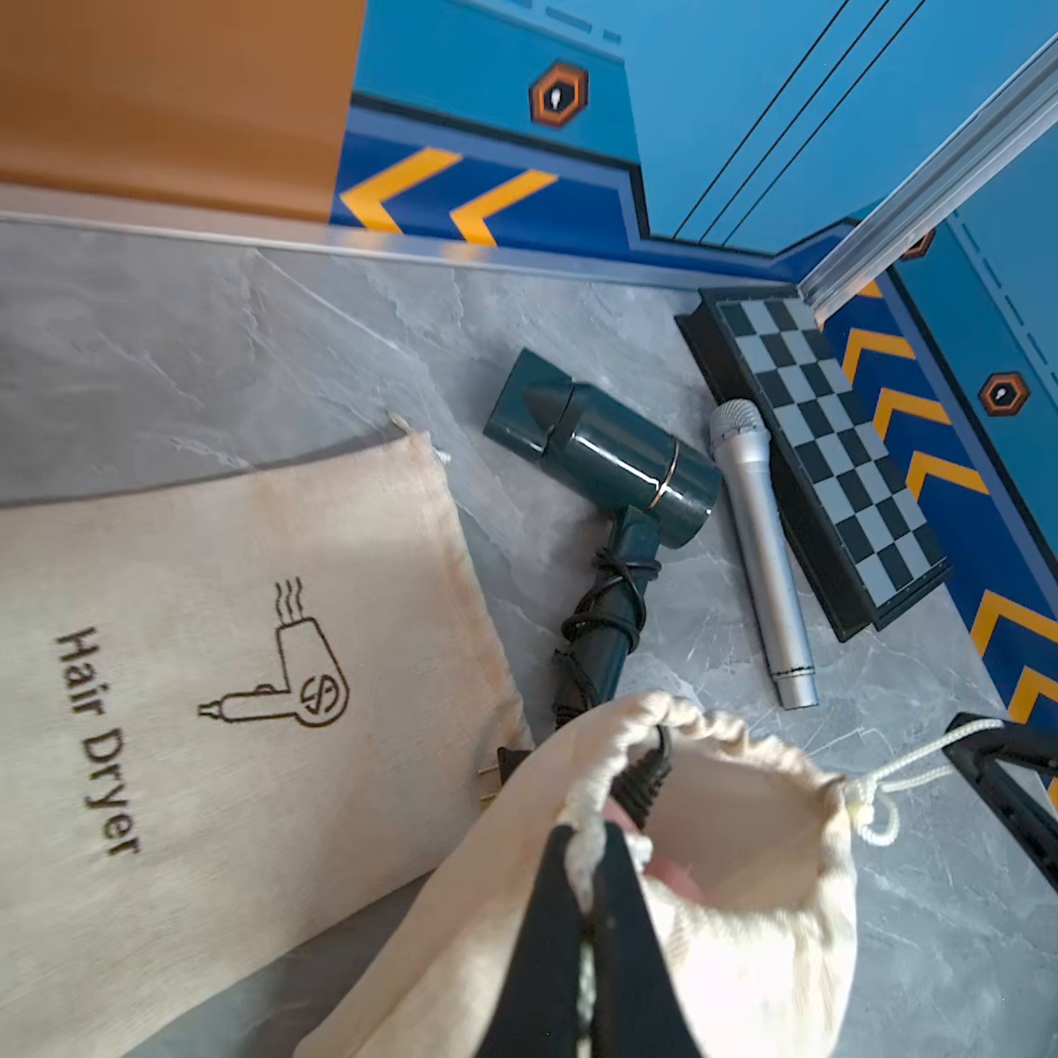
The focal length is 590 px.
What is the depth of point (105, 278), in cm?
32.1
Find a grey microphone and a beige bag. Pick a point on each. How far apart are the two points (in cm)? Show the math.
Grey microphone: at (740, 438), depth ≈ 48.1 cm
Beige bag: at (192, 696), depth ≈ 26.8 cm
Difference in the image plane ≈ 33.1 cm
Depth difference = 48.1 − 26.8 = 21.3 cm
Straight-line distance = √(difference in the image plane² + depth difference²) = √(33.1² + 21.3²) = 39.4 cm
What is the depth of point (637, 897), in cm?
7.6
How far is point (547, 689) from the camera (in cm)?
35.9
